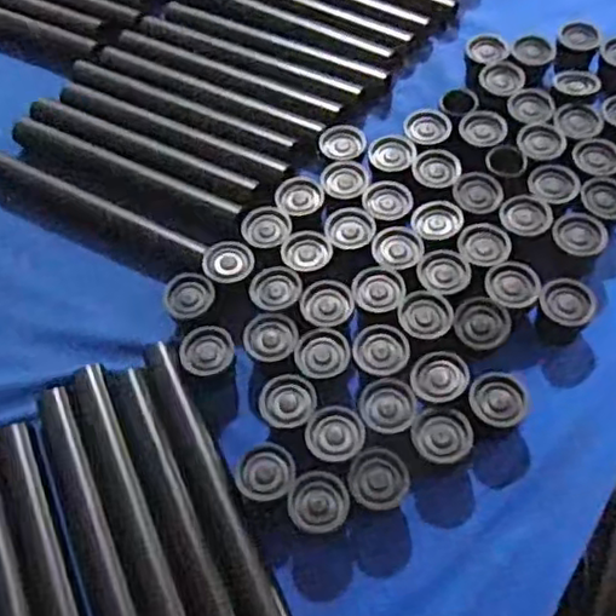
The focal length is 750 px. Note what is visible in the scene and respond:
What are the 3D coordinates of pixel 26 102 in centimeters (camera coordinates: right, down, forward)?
(-24.1, -17.6, 63.1)

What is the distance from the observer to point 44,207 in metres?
0.582

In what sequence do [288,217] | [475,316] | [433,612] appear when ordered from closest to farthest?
[433,612]
[475,316]
[288,217]

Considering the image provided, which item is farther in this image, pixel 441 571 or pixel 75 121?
pixel 75 121

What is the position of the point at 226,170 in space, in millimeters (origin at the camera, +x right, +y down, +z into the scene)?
(-62, -106, 570)

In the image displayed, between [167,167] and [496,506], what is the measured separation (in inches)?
13.51

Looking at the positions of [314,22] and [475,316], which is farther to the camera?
[314,22]

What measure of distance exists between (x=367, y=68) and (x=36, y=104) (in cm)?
28.0

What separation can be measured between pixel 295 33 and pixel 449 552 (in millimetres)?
448

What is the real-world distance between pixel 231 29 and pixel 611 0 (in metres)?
0.341

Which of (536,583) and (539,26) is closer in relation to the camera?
(536,583)

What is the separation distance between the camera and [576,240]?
1.674ft

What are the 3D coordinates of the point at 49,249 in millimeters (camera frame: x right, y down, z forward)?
(-199, -45, 570)

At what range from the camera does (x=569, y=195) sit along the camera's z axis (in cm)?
52.7

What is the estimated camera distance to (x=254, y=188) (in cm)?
55.4

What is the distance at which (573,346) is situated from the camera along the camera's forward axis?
496 mm

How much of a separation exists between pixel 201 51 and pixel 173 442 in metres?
0.356

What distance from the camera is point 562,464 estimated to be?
463 mm

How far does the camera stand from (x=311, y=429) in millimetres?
453

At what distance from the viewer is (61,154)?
0.596m

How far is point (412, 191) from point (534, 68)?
0.159 meters

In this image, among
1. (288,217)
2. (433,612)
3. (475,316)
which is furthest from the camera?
(288,217)

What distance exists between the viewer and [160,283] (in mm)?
529
